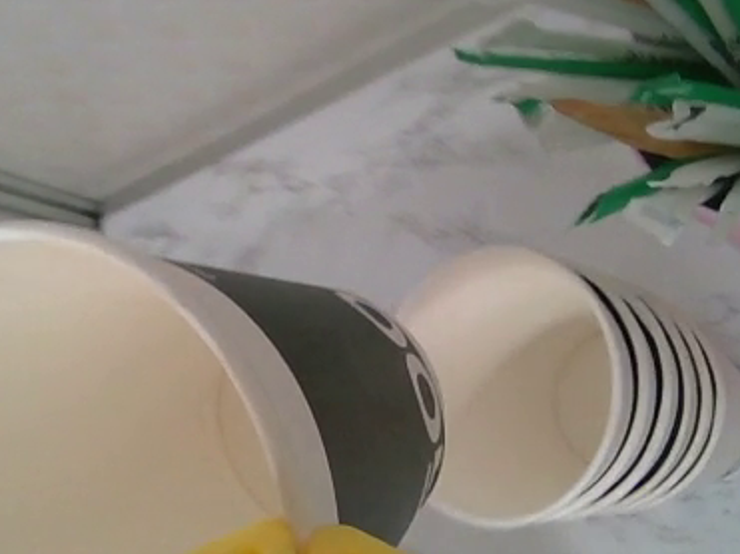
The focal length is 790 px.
Guess how far pixel [417, 523] is from the lens. Use inches. Return JSON. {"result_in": 19.1}
Guess how far pixel [393, 36] is from the lens. Use inches. Return JSON. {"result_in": 22.6}
Guess how far pixel [529, 387] is from the lens. Use inches. Return JSON. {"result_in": 10.9}
Guess how far pixel [136, 212] is from the lens. Use inches. Return JSON. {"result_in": 29.5}
Guess how far pixel [703, 479] is from the lens. Use inches. Return JSON. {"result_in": 13.7}
Guess how far pixel [10, 150] is from the lens. Use inches. Return JSON. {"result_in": 27.5}
